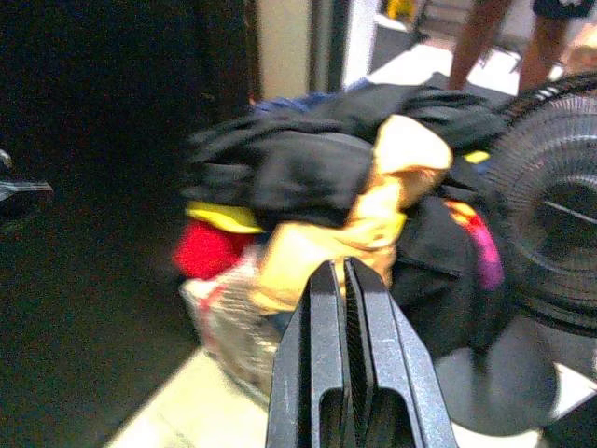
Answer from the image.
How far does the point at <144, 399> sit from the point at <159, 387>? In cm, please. 3.5 cm
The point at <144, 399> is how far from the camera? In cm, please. 75.1 cm
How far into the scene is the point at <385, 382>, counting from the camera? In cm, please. 6.8 cm
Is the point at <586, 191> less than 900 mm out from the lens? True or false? True
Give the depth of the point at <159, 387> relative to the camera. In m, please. 0.775 m
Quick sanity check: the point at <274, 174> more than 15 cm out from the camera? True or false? True
